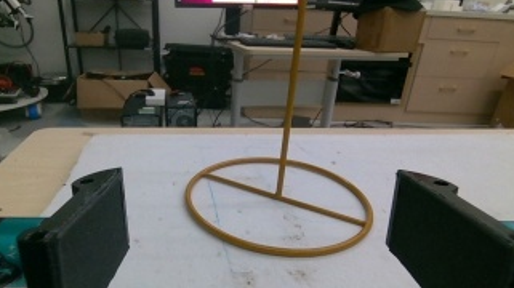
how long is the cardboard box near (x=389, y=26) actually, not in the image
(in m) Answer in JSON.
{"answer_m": 0.281}
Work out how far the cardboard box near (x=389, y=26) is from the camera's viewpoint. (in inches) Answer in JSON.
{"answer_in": 59.2}
